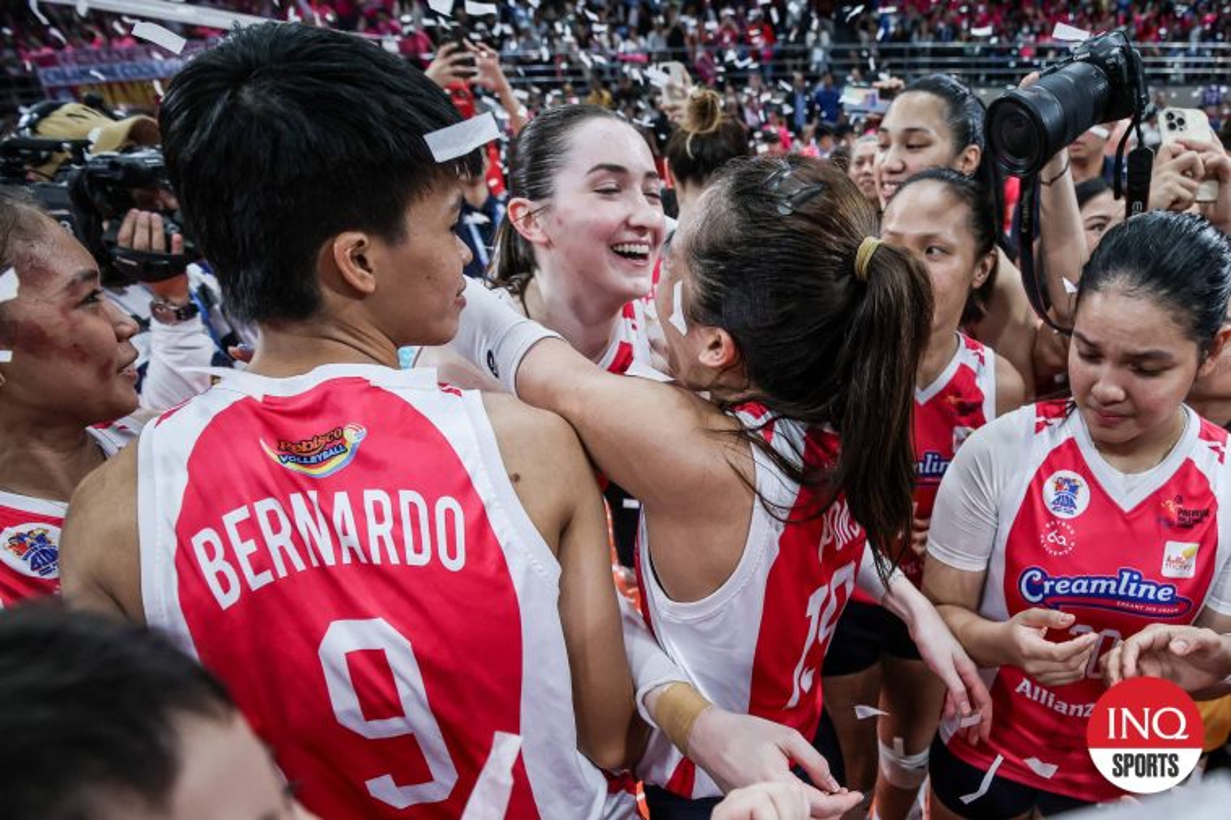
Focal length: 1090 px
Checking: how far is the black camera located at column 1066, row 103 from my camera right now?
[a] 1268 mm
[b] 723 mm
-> a
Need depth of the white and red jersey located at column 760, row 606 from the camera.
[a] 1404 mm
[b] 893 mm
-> b
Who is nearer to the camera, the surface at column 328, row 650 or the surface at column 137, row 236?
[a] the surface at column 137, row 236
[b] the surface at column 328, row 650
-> b
